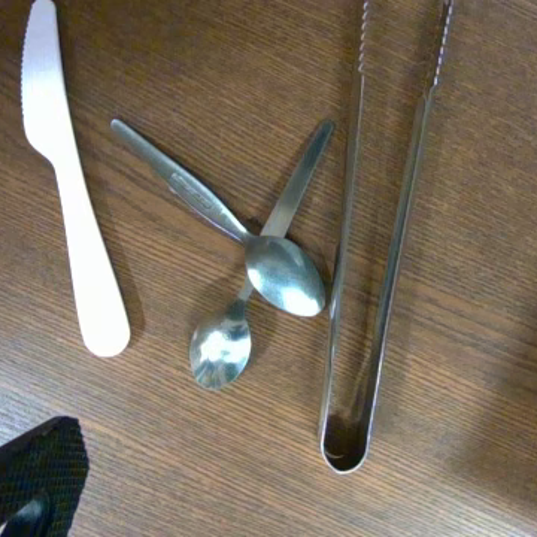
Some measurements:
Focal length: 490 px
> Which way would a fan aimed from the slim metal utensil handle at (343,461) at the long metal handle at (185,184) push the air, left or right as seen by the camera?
Left.
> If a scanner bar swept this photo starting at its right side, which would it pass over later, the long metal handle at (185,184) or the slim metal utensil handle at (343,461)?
The long metal handle.
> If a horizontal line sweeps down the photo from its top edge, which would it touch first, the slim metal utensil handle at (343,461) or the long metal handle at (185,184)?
The long metal handle.
